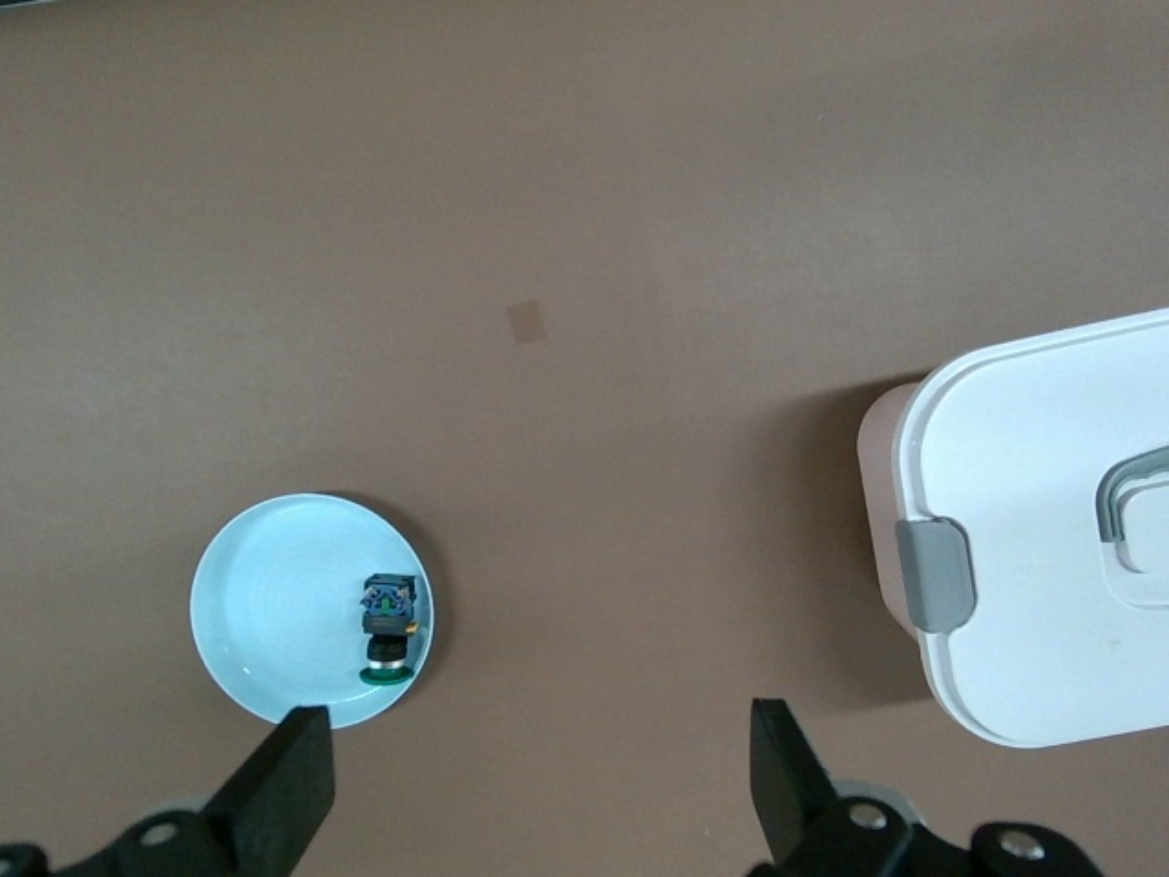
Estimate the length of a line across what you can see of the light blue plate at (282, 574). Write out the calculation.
True size ≈ 18.1 cm
Edges: (192, 598), (431, 619)
Apparent size = √((431 - 192)² + (619 - 598)²) = 240 px
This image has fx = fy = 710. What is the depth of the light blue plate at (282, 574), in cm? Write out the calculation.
Depth = focal length × true size / apparent size = 710 × 18.1 / 240 = 53.5 cm
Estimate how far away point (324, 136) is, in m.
0.519
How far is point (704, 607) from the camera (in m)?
0.554
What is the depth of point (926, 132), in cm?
52.2
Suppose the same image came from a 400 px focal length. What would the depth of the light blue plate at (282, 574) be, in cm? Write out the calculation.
Depth = focal length × true size / apparent size = 400 × 18.1 / 240 = 30.2 cm
